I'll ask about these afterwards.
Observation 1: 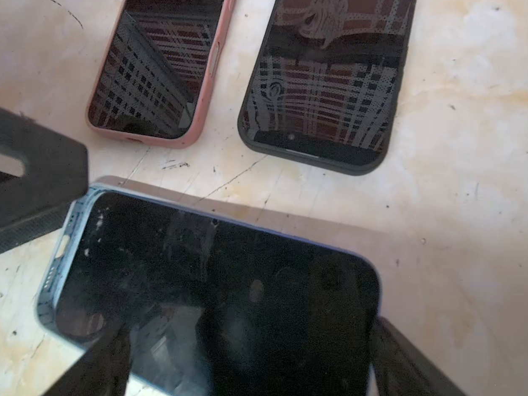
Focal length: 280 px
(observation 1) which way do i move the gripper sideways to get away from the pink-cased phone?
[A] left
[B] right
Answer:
[B] right
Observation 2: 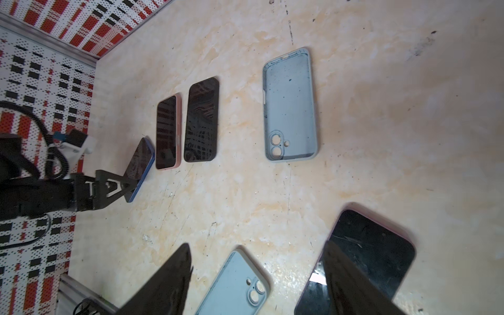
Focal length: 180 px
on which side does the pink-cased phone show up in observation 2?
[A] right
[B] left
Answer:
[B] left
